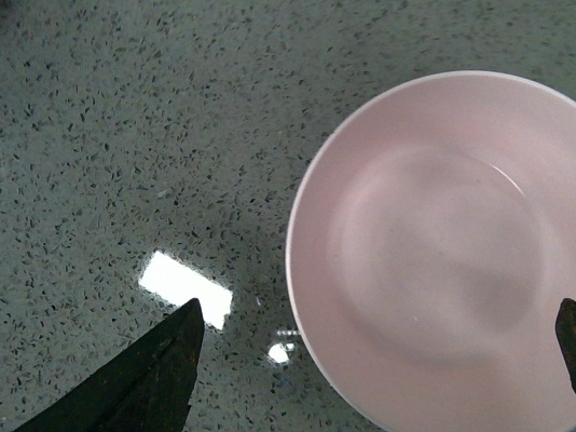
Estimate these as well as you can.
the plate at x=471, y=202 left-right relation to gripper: Right.
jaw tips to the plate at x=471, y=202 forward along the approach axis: 2.9 in.
